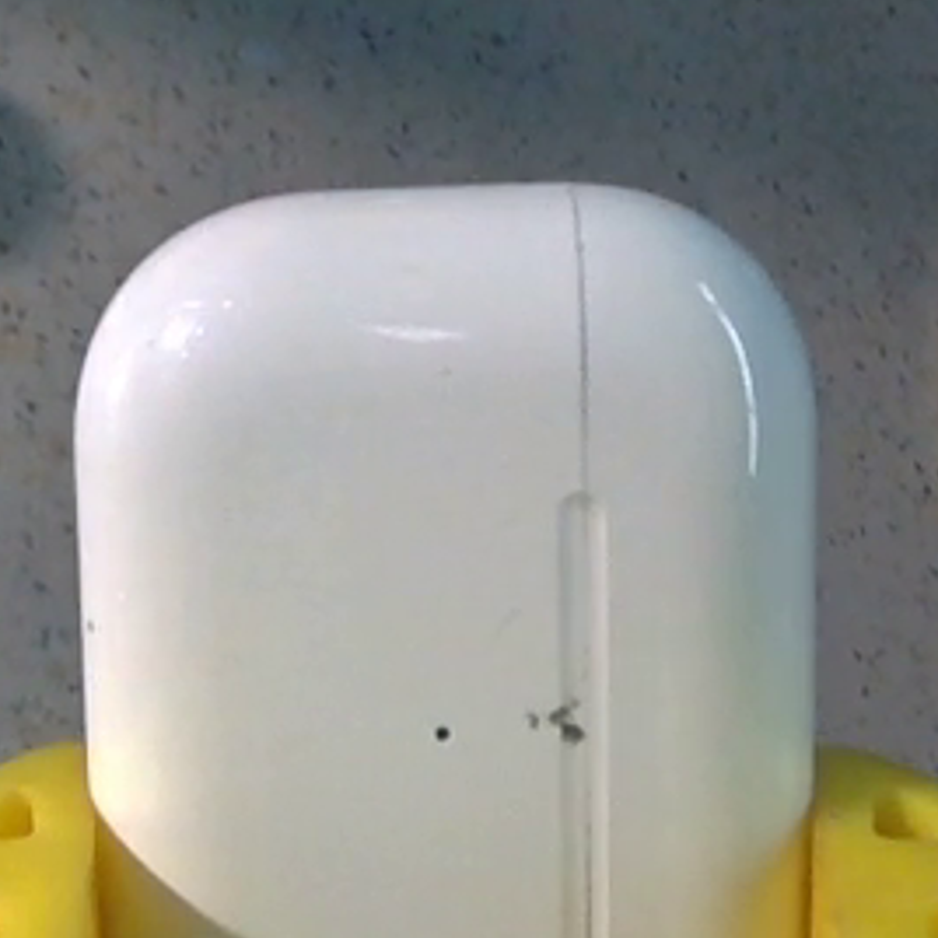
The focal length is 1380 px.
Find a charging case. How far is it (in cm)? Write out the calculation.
Location: (449, 463)
Opposite edges: (85, 666), (810, 666)
Size in the image = 810 − 85 = 725 px
True size ≈ 4.2 cm
Distance from the camera = focal length × true size ÷ size in the image = 1380 × 4.2 ÷ 725 = 8.0 cm
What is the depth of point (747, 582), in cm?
7.6
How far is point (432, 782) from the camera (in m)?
0.07
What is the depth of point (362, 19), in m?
0.34
